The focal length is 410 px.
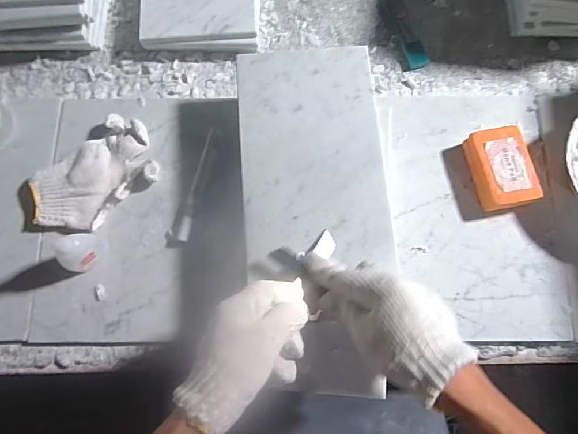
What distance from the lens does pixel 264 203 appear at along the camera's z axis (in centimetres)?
42.4

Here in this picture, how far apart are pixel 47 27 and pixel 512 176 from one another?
600mm

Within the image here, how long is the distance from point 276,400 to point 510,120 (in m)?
0.46

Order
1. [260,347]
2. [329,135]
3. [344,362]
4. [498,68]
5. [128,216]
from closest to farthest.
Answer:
[260,347]
[344,362]
[329,135]
[128,216]
[498,68]

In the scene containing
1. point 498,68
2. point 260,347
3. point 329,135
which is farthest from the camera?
point 498,68

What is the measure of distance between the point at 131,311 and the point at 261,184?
0.21 meters

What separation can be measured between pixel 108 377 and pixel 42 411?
205 mm

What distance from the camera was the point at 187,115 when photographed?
0.53 m

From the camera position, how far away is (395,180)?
0.50 m

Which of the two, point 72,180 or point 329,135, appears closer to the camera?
point 329,135

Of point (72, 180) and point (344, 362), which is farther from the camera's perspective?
point (72, 180)

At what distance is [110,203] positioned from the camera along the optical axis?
490mm

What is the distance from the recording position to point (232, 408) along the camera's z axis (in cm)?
30.4

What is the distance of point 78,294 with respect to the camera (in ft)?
1.54

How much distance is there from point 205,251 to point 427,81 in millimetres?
368

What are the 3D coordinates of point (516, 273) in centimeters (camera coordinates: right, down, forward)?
(26.2, 6.5, 47.5)

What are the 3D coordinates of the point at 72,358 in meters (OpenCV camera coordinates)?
(-0.245, 0.160, 0.464)

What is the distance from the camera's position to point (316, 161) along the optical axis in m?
0.43

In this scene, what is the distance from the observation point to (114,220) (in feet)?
1.60

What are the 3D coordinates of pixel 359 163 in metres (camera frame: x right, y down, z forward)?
(0.074, -0.056, 0.428)

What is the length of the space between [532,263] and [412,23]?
1.160 feet

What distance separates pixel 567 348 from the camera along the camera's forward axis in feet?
1.52

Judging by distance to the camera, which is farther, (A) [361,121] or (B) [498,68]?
(B) [498,68]
